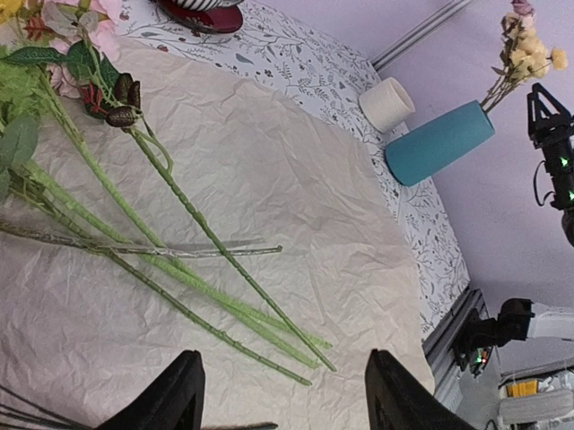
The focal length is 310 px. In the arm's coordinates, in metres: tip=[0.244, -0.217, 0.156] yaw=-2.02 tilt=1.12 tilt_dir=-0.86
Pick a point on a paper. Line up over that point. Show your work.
Paper: at (278, 175)
Going straight down, the gripper lands at: (158, 359)
Error right in the picture ~ 0.106 m
Error up in the picture ~ 0.211 m
Picture right, in the arm's axes = (cos(yaw), sin(yaw)) = (cos(-2.02), sin(-2.02)) = (-0.434, -0.901)
Picture up, in the arm's axes = (-sin(yaw), cos(yaw)) = (0.901, -0.434)
Move = error right * picture right + error up * picture up = 0.106 * (-0.434, -0.901) + 0.211 * (0.901, -0.434) = (0.144, -0.187) m
New position = tip + move = (0.244, -0.217) + (0.144, -0.187) = (0.388, -0.404) m
Length of the move = sqrt(0.144**2 + (-0.187)**2) = 0.236 m
Lined up before moving (within 0.02 m)? 0.236 >= 0.02, so no
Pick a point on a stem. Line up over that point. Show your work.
Stem: at (134, 132)
Going straight down, the gripper lands at: (158, 359)
Error right in the picture ~ -0.061 m
Error up in the picture ~ 0.163 m
Picture right, in the arm's axes = (cos(yaw), sin(yaw)) = (cos(-2.02), sin(-2.02)) = (-0.434, -0.901)
Picture up, in the arm's axes = (-sin(yaw), cos(yaw)) = (0.901, -0.434)
Move = error right * picture right + error up * picture up = -0.061 * (-0.434, -0.901) + 0.163 * (0.901, -0.434) = (0.173, -0.016) m
New position = tip + move = (0.244, -0.217) + (0.173, -0.016) = (0.417, -0.233) m
Length of the move = sqrt(0.173**2 + (-0.016)**2) = 0.174 m
Lined up before moving (within 0.02 m)? 0.174 >= 0.02, so no
